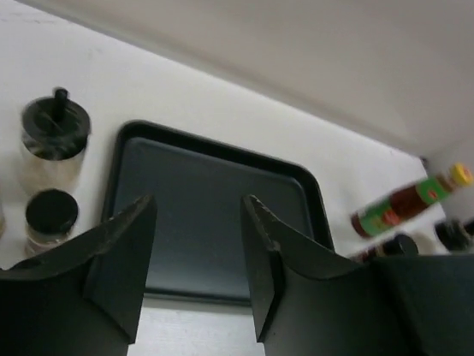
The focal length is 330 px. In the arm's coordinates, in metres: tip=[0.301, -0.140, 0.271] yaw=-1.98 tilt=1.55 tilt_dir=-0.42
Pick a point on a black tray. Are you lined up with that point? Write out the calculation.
Black tray: at (198, 177)
Where the gripper would land, going straight down: (88, 325)
Offset right in the picture ≈ 0.111 m
Offset up in the picture ≈ 0.212 m
Picture right, in the arm's axes = (cos(yaw), sin(yaw)) = (cos(-1.98), sin(-1.98)) = (-0.398, -0.917)
Picture up, in the arm's axes = (-sin(yaw), cos(yaw)) = (0.917, -0.398)
Move = offset right · picture right + offset up · picture up = 0.111 · (-0.398, -0.917) + 0.212 · (0.917, -0.398) = (0.150, -0.186) m
Target = tip + move = (0.301, -0.140) + (0.150, -0.186) = (0.451, -0.326) m
Distance to move = √(0.150² + (-0.186)²) = 0.239 m
Lined up (within 0.02 m)? 0.239 ≥ 0.02, so no
